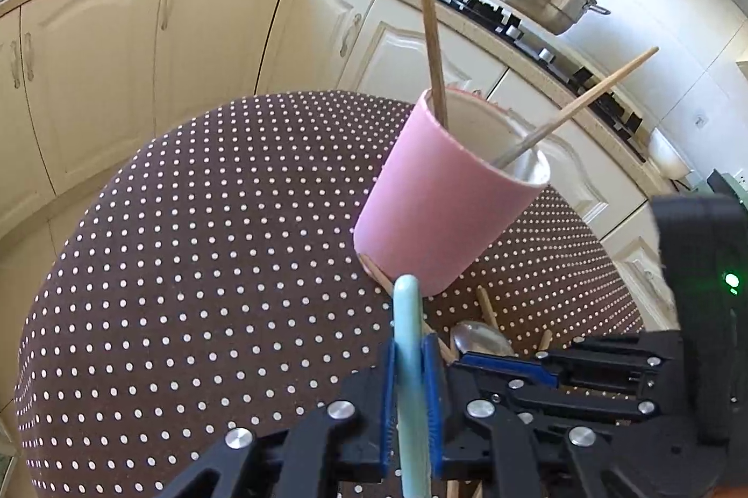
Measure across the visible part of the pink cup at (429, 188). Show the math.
Real span ~ 7.5 cm
Edge pixels: (384, 164), (506, 228)
Span in pixels = sqrt((506 - 384)**2 + (228 - 164)**2) = 138 px
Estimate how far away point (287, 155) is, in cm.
24.2
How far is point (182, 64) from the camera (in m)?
0.730
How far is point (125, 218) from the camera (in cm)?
15.3
